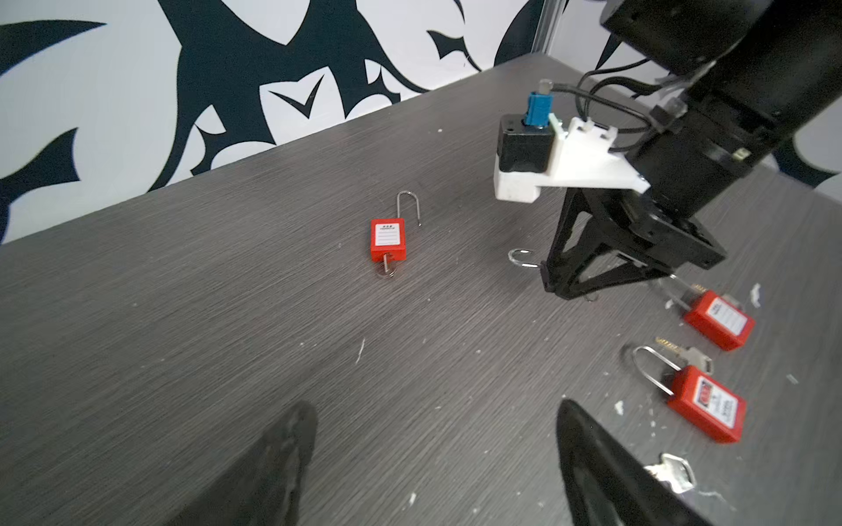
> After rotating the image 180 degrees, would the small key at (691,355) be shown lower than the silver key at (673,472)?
yes
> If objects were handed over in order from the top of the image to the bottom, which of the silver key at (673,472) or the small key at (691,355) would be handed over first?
the small key
